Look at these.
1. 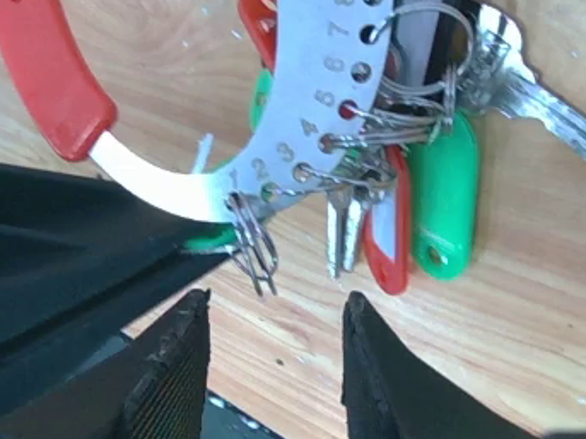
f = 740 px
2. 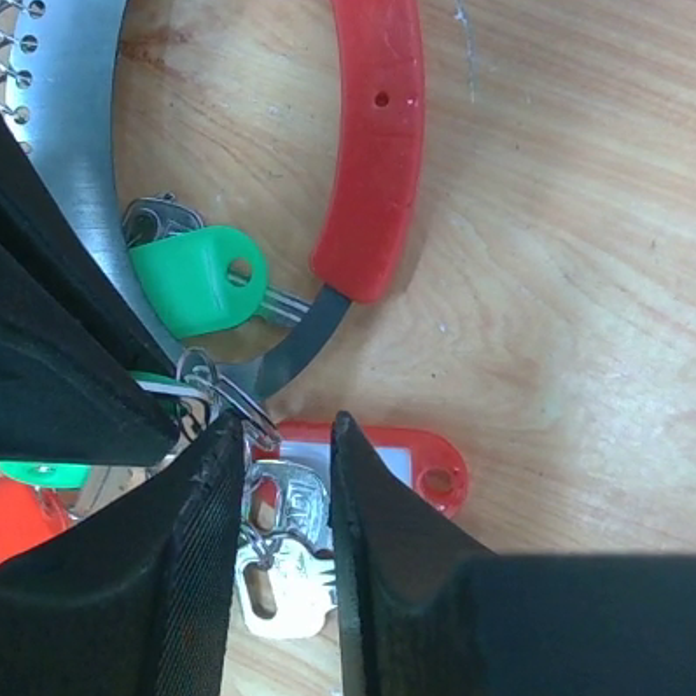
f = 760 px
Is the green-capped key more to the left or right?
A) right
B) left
B)

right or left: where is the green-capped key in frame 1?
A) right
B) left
A)

